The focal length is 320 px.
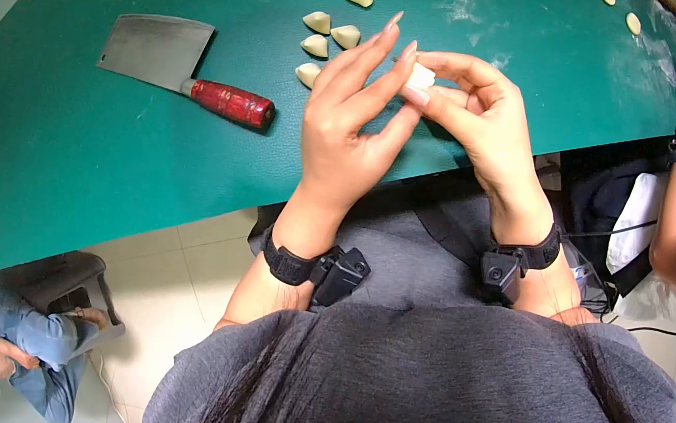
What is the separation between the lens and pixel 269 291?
315 millimetres

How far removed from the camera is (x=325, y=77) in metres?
0.227

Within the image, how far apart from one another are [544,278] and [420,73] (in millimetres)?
219

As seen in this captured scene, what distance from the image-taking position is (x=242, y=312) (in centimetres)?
32.5

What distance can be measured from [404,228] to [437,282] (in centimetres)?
13.7

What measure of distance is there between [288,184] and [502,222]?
0.202 m

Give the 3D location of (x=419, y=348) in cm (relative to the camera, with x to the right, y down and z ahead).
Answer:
(5.8, 9.8, 21.0)

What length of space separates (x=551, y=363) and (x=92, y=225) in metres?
0.510

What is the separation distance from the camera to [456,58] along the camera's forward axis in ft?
0.692

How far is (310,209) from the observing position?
266 millimetres

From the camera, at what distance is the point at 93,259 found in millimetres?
1009

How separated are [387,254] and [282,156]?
0.501ft

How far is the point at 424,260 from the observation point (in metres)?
0.332

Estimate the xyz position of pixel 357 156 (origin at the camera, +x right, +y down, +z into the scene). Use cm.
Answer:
(1.5, -4.1, 23.4)

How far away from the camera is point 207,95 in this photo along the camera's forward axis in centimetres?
27.3

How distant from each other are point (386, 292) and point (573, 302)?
212mm

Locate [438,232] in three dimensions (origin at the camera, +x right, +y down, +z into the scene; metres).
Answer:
(0.139, 0.029, 0.426)

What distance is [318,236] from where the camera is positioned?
0.281 meters
